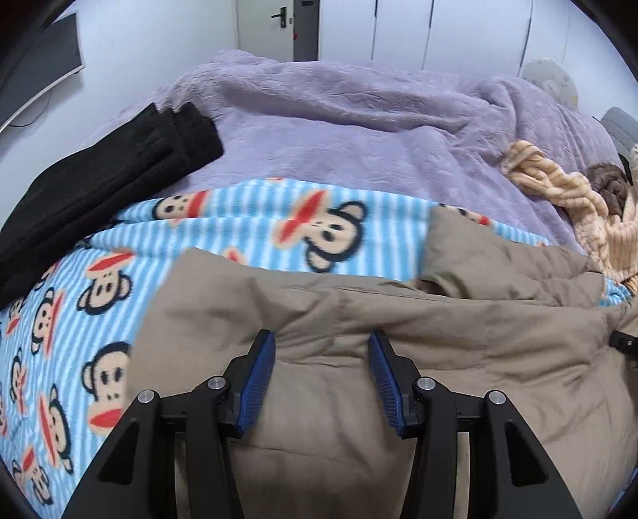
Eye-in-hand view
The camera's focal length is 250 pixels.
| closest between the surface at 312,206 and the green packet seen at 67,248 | Not in this picture. |
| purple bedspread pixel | 359,132 |
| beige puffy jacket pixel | 459,359 |
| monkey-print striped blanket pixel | 239,224 |
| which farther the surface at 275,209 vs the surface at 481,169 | The surface at 481,169. |
